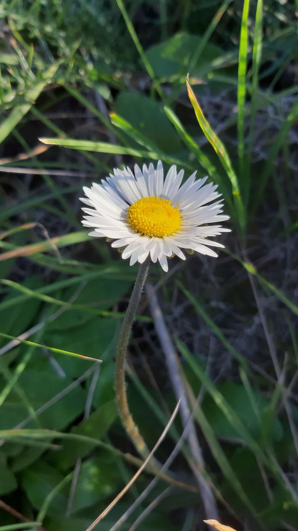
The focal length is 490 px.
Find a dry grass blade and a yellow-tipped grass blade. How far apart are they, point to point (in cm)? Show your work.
Dry grass blade: at (184, 405), depth ~ 10.1 cm
Yellow-tipped grass blade: at (219, 152), depth ~ 8.6 cm
Gap in the image plane ~ 4.9 cm
Depth gap = 10.1 - 8.6 = 1.5 cm
Total distance = sqrt(gap in the image plane**2 + depth gap**2) = sqrt(4.9**2 + 1.5**2) = 5.1 cm
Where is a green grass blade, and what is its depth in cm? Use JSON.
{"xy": [113, 149], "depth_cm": 9.5}
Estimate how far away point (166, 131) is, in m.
0.118
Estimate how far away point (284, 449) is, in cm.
9.7
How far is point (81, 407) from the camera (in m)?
0.097
